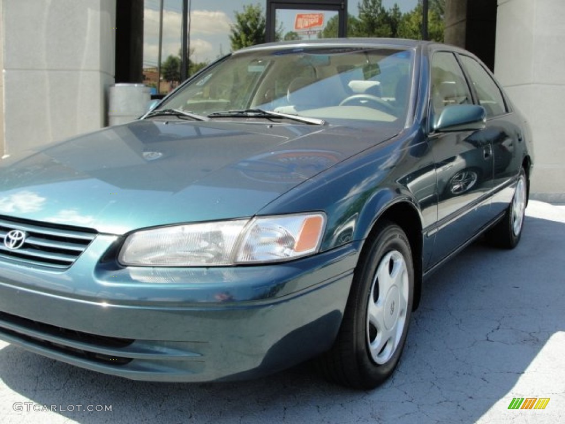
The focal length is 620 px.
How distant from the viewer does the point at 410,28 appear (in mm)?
10742

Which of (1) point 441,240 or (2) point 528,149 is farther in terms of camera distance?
(2) point 528,149

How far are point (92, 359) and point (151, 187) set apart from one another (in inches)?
25.4

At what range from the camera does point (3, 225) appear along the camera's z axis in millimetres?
2326

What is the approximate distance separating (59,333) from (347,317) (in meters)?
1.05

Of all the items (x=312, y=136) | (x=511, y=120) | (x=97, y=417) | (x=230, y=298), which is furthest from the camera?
(x=511, y=120)

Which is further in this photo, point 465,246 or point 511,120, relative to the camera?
point 511,120

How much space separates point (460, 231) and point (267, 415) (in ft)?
5.73

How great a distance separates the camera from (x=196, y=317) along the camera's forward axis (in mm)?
1990

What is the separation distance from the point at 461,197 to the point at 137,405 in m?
2.07

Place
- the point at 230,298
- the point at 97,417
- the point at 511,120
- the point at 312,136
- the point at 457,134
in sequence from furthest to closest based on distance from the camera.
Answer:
the point at 511,120 → the point at 457,134 → the point at 312,136 → the point at 97,417 → the point at 230,298

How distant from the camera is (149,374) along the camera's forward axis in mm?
2082

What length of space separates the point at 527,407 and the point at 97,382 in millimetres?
1801

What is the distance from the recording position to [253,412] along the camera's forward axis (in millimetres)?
2432

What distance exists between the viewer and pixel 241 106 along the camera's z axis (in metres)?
3.61

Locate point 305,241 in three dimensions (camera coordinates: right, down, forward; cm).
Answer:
(8, 10, 214)

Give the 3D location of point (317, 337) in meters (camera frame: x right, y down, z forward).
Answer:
(0.13, 0.45, 2.23)

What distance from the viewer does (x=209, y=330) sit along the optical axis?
79.1 inches

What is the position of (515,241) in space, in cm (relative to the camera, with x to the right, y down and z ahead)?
(194, 25, 515)

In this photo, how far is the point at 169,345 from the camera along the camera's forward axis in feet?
6.73

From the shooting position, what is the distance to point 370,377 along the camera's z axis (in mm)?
2547

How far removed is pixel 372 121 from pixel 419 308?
122 centimetres

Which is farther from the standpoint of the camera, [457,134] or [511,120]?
[511,120]
